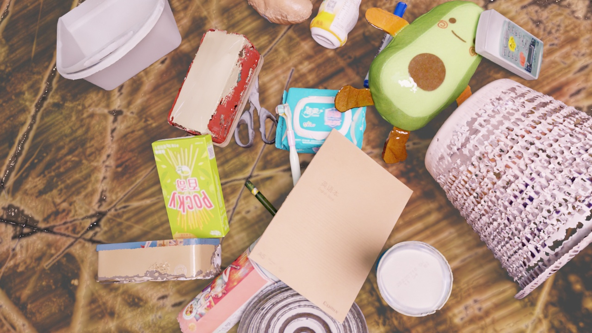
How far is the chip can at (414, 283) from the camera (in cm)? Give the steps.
Edge pixels: (376, 277), (453, 277)
True size across the line of sight ≈ 8.9 cm
Size in pixels = 453 − 376 = 77 px
Focal length ≈ 420 px
Distance from the camera = focal length × true size / size in pixels = 420 × 8.9 / 77 = 48.5 cm
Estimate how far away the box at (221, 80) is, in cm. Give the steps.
Edge pixels: (240, 34), (195, 134)
True size across the line of sight ≈ 17.2 cm
Size in pixels = √((240 − 195)² + (134 − 34)²) = 110 px
Distance from the camera = focal length × true size / size in pixels = 420 × 17.2 / 110 = 65.7 cm
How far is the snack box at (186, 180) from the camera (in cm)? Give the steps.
Edge pixels: (180, 137), (200, 238)
True size across the line of sight ≈ 15.4 cm
Size in pixels = √((200 − 180)² + (238 − 137)²) = 103 px
Distance from the camera = focal length × true size / size in pixels = 420 × 15.4 / 103 = 62.8 cm
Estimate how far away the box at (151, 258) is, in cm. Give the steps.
Edge pixels: (97, 263), (220, 257)
True size across the line of sight ≈ 18.2 cm
Size in pixels = √((220 − 97)² + (263 − 257)²) = 123 px
Distance from the camera = focal length × true size / size in pixels = 420 × 18.2 / 123 = 62.1 cm
